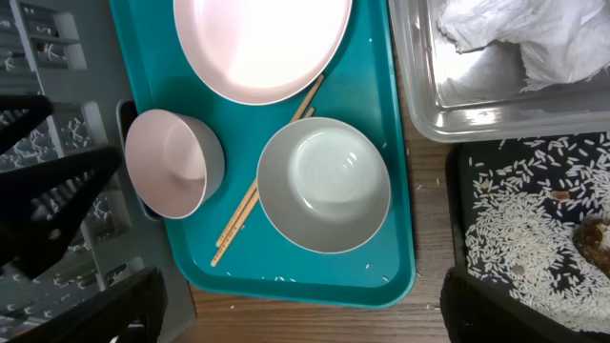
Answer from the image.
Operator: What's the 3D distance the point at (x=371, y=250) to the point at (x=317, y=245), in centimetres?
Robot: About 6.0 centimetres.
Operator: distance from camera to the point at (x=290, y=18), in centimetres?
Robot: Roughly 28.5 centimetres from the viewpoint.
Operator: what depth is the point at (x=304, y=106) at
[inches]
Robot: I'd estimate 11.7 inches.
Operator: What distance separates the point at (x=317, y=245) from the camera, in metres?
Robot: Depth: 0.281 metres.
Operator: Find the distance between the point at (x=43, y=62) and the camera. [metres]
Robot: The camera is 0.310 metres from the point at (x=43, y=62).
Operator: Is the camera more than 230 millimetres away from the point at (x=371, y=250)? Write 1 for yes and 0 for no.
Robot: 1
